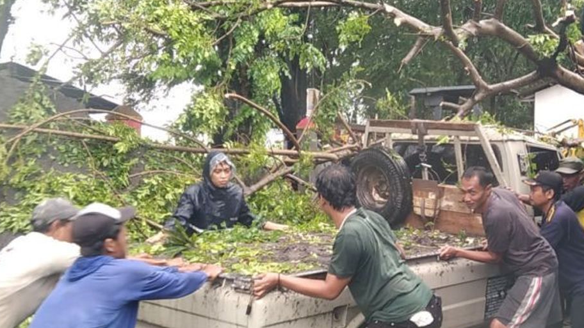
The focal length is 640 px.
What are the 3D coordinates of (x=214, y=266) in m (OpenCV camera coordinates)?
(-0.44, 0.59, 3.70)

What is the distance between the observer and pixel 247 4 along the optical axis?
310 inches

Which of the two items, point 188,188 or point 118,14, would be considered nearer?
point 188,188

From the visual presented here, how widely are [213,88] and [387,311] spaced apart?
5.45 meters

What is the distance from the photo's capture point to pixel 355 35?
8.52 meters

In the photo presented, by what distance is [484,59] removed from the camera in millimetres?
19026

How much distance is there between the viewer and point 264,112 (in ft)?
24.2

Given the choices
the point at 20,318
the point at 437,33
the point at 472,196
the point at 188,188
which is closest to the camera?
the point at 20,318

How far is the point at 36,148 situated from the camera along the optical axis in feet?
20.8

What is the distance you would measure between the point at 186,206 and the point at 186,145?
1.94 metres

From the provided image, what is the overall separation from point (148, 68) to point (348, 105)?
260 cm

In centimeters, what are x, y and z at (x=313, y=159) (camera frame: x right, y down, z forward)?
(24, -5, 722)

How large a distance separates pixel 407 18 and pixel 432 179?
202cm

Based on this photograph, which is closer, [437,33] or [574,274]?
[574,274]

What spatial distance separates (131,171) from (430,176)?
3127 millimetres

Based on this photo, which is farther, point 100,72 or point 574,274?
point 100,72

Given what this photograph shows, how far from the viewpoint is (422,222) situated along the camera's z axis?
6.08m

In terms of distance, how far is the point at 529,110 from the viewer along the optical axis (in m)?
20.6

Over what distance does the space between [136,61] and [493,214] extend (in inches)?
201

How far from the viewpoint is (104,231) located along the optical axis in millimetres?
2929

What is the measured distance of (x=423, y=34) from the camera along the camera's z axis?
698cm

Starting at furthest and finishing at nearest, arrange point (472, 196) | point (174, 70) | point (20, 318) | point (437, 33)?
point (174, 70)
point (437, 33)
point (472, 196)
point (20, 318)

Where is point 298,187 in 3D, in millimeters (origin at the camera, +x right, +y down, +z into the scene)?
(73, 279, 7571)
